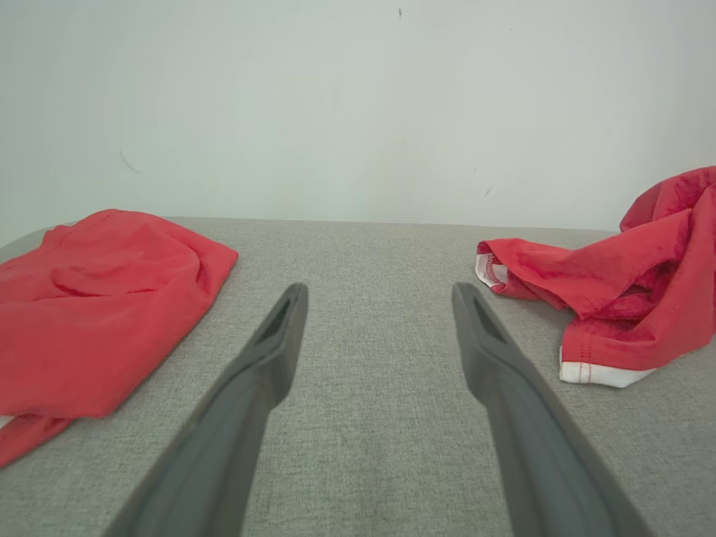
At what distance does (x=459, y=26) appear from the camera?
1.517 feet

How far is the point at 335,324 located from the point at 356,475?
3.99 inches

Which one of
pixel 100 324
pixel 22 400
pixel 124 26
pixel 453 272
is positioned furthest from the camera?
pixel 124 26

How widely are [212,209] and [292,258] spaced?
0.292 meters

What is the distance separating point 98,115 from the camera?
0.486 m

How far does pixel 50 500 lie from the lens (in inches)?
6.12

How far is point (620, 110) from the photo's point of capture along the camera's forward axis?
1.722 ft

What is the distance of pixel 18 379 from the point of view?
6.72 inches

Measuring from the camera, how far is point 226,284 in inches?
11.45

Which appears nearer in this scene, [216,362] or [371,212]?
[216,362]

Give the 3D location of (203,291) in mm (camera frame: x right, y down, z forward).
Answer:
(-111, 16, 264)

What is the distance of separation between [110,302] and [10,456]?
0.091 metres

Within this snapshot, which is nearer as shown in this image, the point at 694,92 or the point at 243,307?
the point at 243,307

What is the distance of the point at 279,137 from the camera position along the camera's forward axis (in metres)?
0.516

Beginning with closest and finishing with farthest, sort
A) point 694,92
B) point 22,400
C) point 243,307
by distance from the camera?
1. point 22,400
2. point 243,307
3. point 694,92

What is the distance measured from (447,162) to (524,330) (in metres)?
0.360

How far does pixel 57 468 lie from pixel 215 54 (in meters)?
0.475

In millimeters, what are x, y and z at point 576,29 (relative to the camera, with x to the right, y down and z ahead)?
(303, -333, 470)

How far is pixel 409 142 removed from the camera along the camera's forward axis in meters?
0.531

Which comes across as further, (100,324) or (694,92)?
(694,92)

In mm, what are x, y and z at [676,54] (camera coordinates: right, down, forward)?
(472, -318, 489)

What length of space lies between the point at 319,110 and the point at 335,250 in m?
0.256

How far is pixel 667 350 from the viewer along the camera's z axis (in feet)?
0.702
